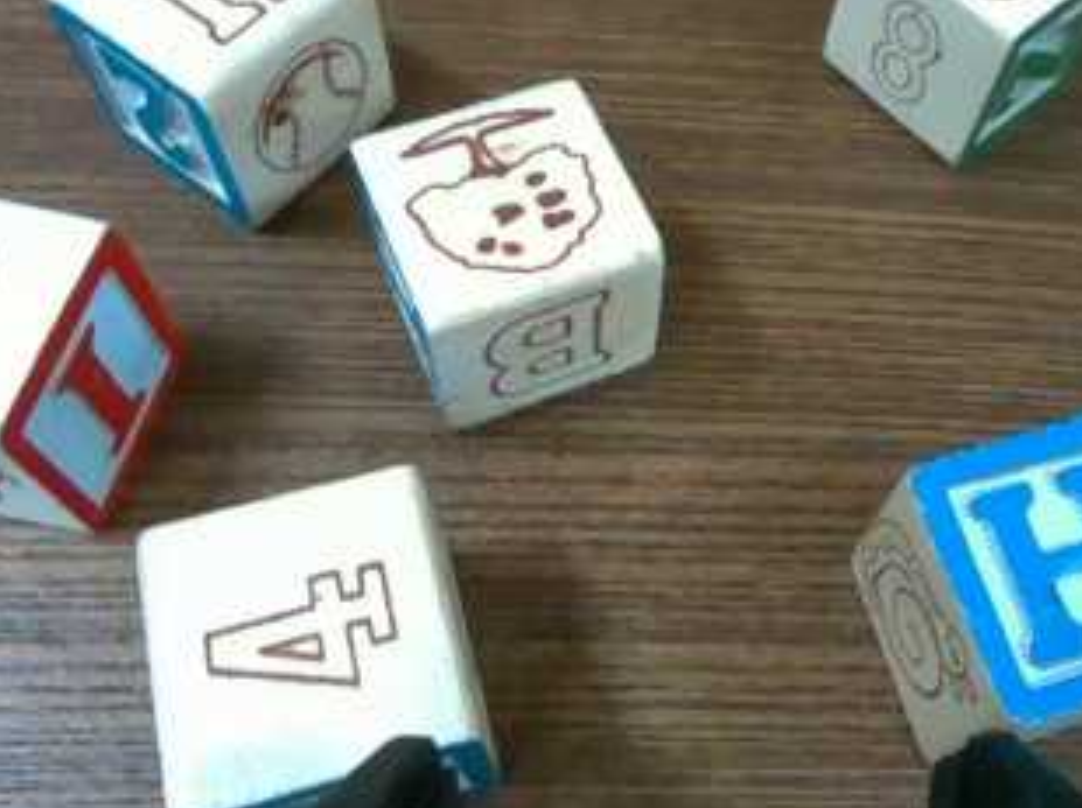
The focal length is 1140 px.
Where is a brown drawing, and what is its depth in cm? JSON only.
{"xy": [505, 218], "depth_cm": 13.6}
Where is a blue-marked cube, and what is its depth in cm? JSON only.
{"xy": [1034, 564], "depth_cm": 12.2}
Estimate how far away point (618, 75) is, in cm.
18.7
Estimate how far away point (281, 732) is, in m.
0.107
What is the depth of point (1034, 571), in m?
0.121
